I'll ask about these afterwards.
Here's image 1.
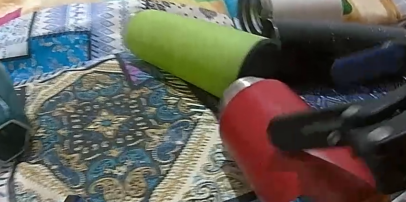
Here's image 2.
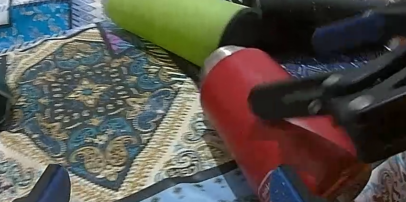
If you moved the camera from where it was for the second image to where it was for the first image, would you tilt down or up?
up
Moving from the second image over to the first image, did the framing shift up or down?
up
